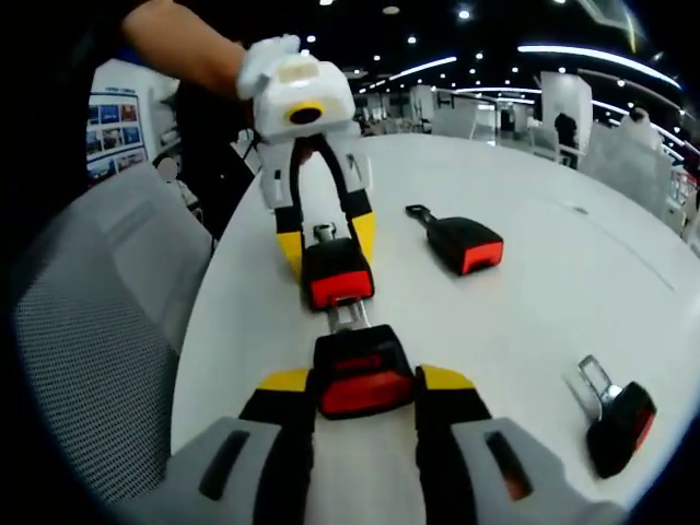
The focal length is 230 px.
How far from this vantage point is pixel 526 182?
403mm

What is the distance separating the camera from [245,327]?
17.0cm

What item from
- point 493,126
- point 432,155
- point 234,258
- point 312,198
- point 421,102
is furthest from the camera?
point 421,102

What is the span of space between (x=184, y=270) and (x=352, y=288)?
0.230m

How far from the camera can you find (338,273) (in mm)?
166

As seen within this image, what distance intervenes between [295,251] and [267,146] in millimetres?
94

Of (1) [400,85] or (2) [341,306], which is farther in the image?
(1) [400,85]

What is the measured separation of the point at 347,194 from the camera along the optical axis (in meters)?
0.189

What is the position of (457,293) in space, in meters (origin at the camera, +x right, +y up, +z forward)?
(0.079, -0.020, 0.171)

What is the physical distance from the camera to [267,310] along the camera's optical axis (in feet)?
0.605

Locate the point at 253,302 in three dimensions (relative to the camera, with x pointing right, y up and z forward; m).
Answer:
(-0.096, -0.031, 0.195)

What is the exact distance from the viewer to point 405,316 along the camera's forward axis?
0.161 metres

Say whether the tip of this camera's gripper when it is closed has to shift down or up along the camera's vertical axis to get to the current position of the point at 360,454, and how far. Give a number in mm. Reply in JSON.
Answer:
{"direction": "down", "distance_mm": 32}

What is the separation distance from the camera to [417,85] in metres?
4.625

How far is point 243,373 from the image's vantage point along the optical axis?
0.134 metres

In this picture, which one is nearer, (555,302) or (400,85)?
(555,302)

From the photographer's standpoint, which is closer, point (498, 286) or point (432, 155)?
point (498, 286)

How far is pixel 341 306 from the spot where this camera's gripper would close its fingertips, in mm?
58

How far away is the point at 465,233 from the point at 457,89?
6.780 m

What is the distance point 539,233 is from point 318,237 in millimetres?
283

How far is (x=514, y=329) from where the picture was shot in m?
0.132

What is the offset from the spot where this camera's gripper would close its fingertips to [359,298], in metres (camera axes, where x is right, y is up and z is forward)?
(-0.003, 0.039, 0.048)

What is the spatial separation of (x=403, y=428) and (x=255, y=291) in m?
0.175

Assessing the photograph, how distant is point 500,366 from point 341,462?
0.349ft

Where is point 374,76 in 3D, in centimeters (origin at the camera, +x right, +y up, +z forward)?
(44.1, 521.2, 463.3)

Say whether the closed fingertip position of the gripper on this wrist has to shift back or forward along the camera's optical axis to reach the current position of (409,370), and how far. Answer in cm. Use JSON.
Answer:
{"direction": "back", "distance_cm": 1.9}

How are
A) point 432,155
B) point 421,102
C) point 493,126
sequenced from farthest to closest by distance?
point 421,102 → point 493,126 → point 432,155
